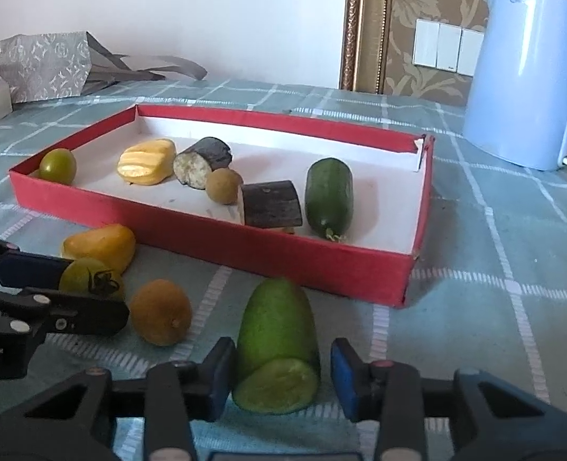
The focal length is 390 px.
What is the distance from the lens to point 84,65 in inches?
22.36

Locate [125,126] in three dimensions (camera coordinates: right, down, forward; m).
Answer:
(-0.174, -0.116, 0.401)

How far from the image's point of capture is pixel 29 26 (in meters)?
0.832

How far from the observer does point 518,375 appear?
0.531ft

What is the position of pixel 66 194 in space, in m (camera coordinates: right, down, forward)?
(-0.152, -0.027, 0.247)

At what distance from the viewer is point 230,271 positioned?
225 millimetres

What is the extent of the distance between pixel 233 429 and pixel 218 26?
2.757 feet

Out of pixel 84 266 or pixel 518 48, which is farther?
pixel 518 48

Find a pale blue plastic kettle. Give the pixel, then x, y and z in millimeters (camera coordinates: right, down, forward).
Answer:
(539, 80), at (297, -180, 364)

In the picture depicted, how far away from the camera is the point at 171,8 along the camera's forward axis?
0.771m

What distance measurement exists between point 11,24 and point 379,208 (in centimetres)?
119.0

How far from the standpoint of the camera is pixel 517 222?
28.8 centimetres

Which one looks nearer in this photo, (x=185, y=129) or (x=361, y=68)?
(x=185, y=129)

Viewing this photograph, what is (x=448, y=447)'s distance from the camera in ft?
0.397

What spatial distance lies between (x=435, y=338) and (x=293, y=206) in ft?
0.369

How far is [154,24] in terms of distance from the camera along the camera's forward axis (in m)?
0.797

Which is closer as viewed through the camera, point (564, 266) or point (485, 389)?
point (485, 389)

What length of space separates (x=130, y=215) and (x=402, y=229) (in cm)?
17.9
